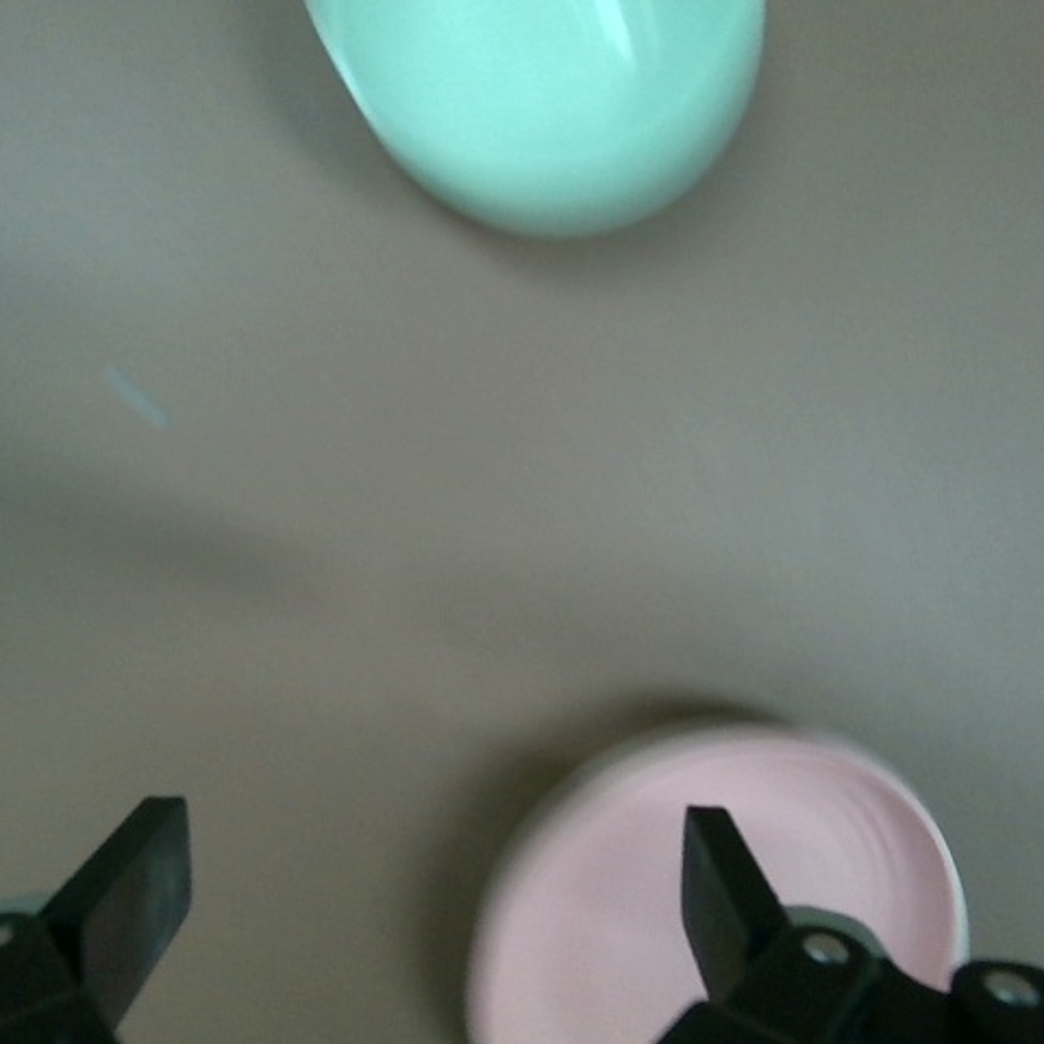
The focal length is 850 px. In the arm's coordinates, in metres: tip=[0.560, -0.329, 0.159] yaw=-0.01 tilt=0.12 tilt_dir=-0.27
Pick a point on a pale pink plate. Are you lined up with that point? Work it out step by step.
Pale pink plate: pixel (581, 958)
Spot straight below the gripper: (416, 645)
Offset right in the picture ≈ 0.059 m
Offset up in the picture ≈ -0.118 m
Picture right, in the arm's axes = (cos(yaw), sin(yaw)) = (cos(-0.01), sin(-0.01)) = (1.000, -0.010)
Picture up, in the arm's axes = (-sin(yaw), cos(yaw)) = (0.010, 1.000)
Move = offset right × picture right + offset up × picture up = 0.059 × (1.000, -0.010) + (-0.118) × (0.010, 1.000) = (0.058, -0.119) m
Target = tip + move = (0.560, -0.329) + (0.058, -0.119) = (0.618, -0.448) m
Distance to move = √(0.058² + (-0.119)²) = 0.132 m
Lined up (within 0.02 m)? 0.132 ≥ 0.02, so no
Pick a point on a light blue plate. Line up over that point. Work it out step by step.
Light blue plate: pixel (557, 118)
Spot straight below the gripper: (416, 645)
Offset right in the picture ≈ 0.052 m
Offset up in the picture ≈ 0.188 m
Picture right, in the arm's axes = (cos(yaw), sin(yaw)) = (cos(-0.01), sin(-0.01)) = (1.000, -0.010)
Picture up, in the arm's axes = (-sin(yaw), cos(yaw)) = (0.010, 1.000)
Move = offset right × picture right + offset up × picture up = 0.052 × (1.000, -0.010) + 0.188 × (0.010, 1.000) = (0.054, 0.187) m
Target = tip + move = (0.560, -0.329) + (0.054, 0.187) = (0.614, -0.142) m
Distance to move = √(0.054² + 0.187²) = 0.195 m
Lined up before the move (within 0.02 m)? 0.195 ≥ 0.02, so no
